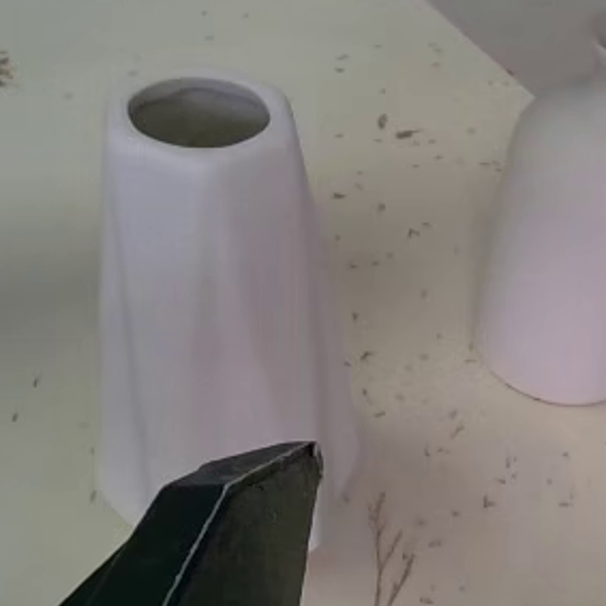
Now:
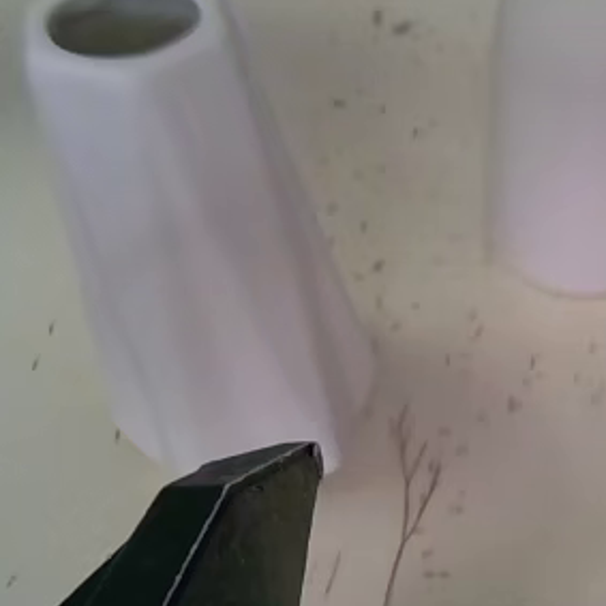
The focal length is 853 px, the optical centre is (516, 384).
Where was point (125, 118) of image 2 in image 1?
[188, 202]
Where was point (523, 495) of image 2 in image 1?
[492, 592]
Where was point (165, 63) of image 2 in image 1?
[235, 157]
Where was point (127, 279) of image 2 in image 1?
[154, 347]
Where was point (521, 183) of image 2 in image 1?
[515, 293]
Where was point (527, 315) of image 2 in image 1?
[506, 418]
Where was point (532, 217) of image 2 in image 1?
[521, 326]
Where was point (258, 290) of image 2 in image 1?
[276, 370]
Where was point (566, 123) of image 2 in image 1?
[566, 245]
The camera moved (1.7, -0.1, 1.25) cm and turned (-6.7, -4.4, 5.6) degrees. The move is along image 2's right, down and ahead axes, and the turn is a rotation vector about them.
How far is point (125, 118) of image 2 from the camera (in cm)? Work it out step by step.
In image 1: (188, 202)
Lens distortion: small
Without the rotation = (188, 202) rotated by (6.7, 4.4, -5.6) degrees = (232, 132)
Parallax in x = 232 - 125 = 107 px
Pixels from centre = 232 - 516 = -284 px
Depth = (focal length * move right - pixels from centre * move ahead) / parallax = (853 * 1.7 - (-284) * 1.25) / 107 = (1450.1 - (-355)) / 107 = 1805.1 / 107 = 16.9 cm
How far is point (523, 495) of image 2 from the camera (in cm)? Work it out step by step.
In image 1: (492, 592)
Lens distortion: small
Without the rotation = (492, 592) rotated by (6.7, 4.4, -5.6) degrees = (573, 487)
Parallax in x = 573 - 523 = 50 px
Pixels from centre = 573 - 516 = 57 px
Depth = (focal length * move right - pixels from centre * move ahead) / parallax = (853 * 1.7 - 57 * 1.25) / 50 = (1450.1 - 71.25) / 50 = 1378.85 / 50 = 27.6 cm
